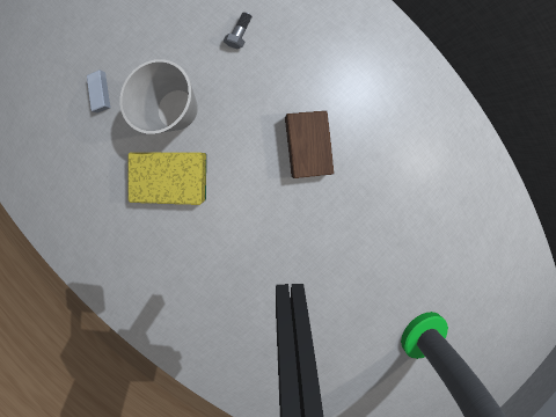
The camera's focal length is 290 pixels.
**Question:** how far is the cup near (158, 97) from the block near (309, 144) in real life
[1] 20.8 centimeters [2] 36.5 centimeters [3] 63.9 centimeters
**Answer:** 1

**Question:** Depth of the block near (309, 144) from the viewer?
[1] 24.5 centimeters [2] 50.8 centimeters [3] 35.3 centimeters [4] 17.0 centimeters
**Answer:** 3

**Question:** depth of the bolt near (239, 31)
[1] 48.2 centimeters [2] 69.4 centimeters [3] 23.3 centimeters [4] 33.5 centimeters
**Answer:** 4

